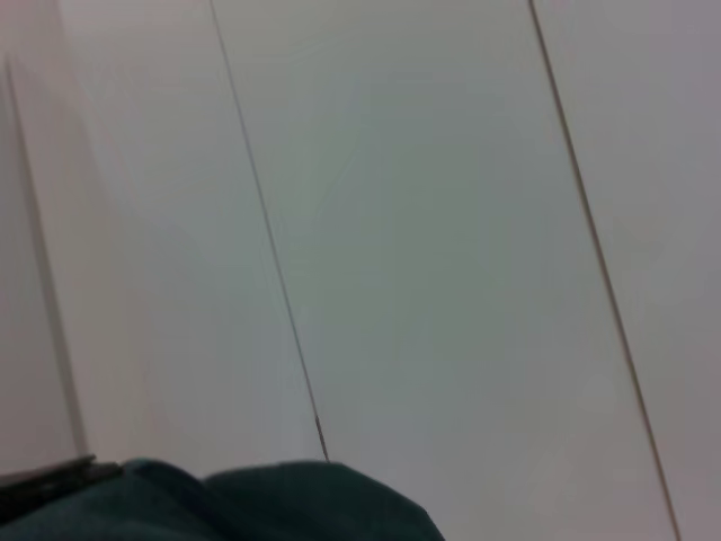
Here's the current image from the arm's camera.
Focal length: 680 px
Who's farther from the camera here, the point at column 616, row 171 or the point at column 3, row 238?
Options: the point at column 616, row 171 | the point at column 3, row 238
the point at column 3, row 238
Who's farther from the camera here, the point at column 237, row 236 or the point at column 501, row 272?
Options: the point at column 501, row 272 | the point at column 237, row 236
the point at column 237, row 236
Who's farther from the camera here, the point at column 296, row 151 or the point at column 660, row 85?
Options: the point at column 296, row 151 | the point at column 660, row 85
the point at column 296, row 151
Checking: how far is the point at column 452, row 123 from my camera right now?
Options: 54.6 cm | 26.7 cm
54.6 cm
